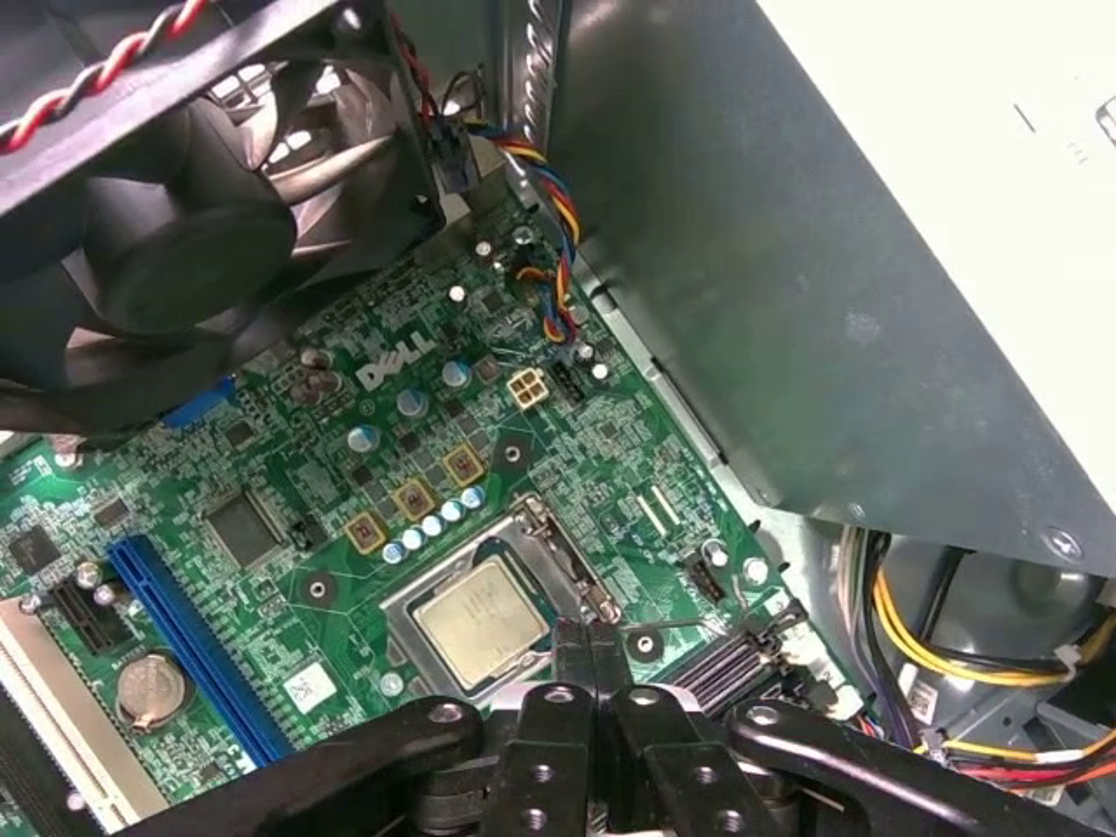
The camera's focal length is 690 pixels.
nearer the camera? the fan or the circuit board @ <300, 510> fan
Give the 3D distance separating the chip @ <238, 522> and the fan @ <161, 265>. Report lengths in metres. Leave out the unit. 0.123
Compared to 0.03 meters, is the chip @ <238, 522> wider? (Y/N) N
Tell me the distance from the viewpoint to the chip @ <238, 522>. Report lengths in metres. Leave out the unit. 0.217
